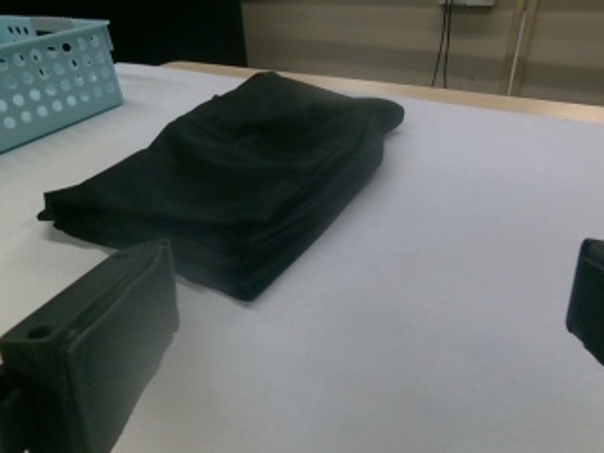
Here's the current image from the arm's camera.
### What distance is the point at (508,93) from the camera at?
Around 1.33 m

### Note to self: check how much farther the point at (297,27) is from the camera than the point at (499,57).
Around 0.28 m

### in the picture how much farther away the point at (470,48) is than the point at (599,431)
Around 1.16 m

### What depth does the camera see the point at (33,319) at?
Around 0.06 m

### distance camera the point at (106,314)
Around 0.07 m

